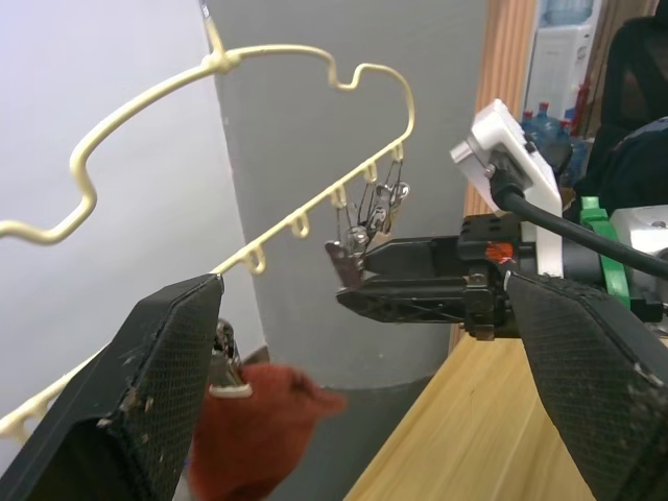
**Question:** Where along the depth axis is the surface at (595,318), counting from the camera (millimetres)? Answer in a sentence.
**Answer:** From where the picture was taken, the surface at (595,318) is about 71 millimetres away.

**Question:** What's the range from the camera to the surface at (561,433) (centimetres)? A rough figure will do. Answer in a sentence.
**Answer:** From where the picture was taken, the surface at (561,433) is about 8 centimetres away.

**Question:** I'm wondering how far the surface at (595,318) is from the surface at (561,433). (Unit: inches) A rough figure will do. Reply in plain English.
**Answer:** Straight-line distance, the surface at (561,433) to the surface at (595,318): 1 inch.

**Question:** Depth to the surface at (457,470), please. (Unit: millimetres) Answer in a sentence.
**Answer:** The depth of the surface at (457,470) is 355 millimetres.

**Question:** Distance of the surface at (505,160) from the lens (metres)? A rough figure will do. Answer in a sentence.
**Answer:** The range from the camera to the surface at (505,160) is 0.17 metres.

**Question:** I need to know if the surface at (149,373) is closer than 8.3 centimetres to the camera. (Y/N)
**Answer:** Y.

